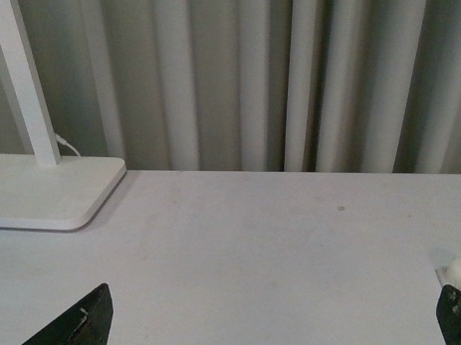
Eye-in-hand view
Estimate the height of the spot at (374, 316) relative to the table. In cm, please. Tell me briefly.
Its height is 0.0 cm.
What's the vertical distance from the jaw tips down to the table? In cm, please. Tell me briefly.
The drop is 17.0 cm.
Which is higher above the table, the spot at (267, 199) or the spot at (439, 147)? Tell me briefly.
It's the spot at (439, 147).
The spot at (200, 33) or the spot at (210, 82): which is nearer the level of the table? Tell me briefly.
It's the spot at (210, 82).
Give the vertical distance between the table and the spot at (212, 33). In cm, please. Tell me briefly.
It's 16.7 cm up.
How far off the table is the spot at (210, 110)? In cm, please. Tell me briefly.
Its height is 6.6 cm.
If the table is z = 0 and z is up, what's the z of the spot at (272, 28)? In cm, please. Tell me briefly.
It's 17.4 cm up.
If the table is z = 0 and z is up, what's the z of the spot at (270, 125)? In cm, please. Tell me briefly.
It's 5.0 cm up.
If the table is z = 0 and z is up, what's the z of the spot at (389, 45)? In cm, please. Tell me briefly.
Its height is 15.8 cm.
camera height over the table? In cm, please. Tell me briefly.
The camera is at 24.2 cm.
